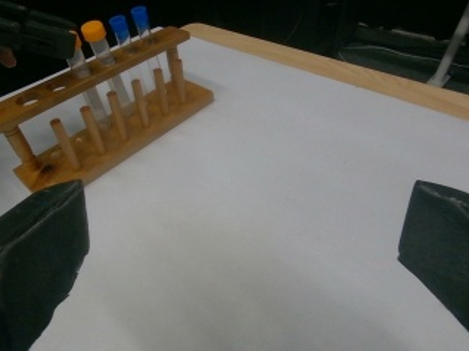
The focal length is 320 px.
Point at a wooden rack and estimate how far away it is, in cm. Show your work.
Position in the image: (87, 152)
Edges: (18, 154), (183, 78)
Apparent size = √((183 − 18)² + (154 − 78)²) = 182 px
True size ≈ 19.8 cm
Depth = focal length × true size ÷ apparent size = 320 × 19.8 ÷ 182 = 34.8 cm
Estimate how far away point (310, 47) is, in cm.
159.0
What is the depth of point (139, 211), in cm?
30.0
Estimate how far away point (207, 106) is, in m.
0.417
